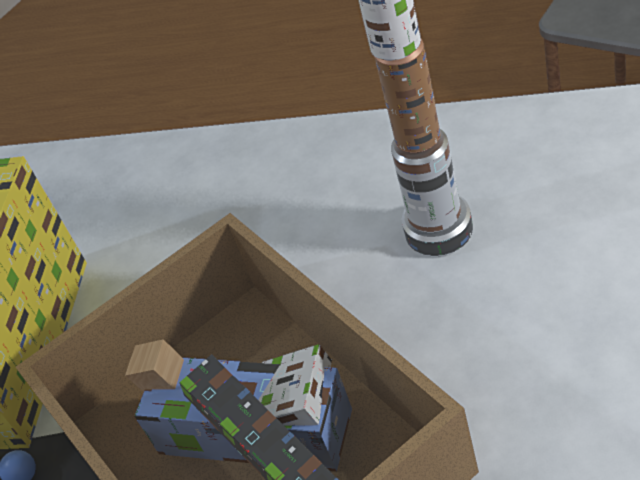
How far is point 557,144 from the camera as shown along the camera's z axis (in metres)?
1.358

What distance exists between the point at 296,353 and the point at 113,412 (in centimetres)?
25.8

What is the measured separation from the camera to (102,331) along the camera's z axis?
1.183m

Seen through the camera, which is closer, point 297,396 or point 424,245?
point 297,396

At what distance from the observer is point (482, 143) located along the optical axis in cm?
139.1

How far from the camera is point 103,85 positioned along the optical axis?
10.629 ft

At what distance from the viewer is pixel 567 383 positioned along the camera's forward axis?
1.113 metres

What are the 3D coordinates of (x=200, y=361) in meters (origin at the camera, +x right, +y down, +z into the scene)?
(-0.131, 0.133, 1.140)

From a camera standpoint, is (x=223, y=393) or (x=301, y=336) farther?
(x=301, y=336)

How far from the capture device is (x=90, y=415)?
48.32 inches

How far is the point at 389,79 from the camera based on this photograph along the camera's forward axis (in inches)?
43.33

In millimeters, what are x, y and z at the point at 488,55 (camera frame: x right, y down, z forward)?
(471, -516, 2911)

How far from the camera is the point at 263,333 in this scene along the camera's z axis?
1.252 metres

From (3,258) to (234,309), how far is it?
11.08 inches

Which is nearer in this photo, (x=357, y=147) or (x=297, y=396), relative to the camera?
(x=297, y=396)

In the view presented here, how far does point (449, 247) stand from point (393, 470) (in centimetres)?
37.7

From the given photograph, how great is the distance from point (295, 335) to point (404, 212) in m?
0.206
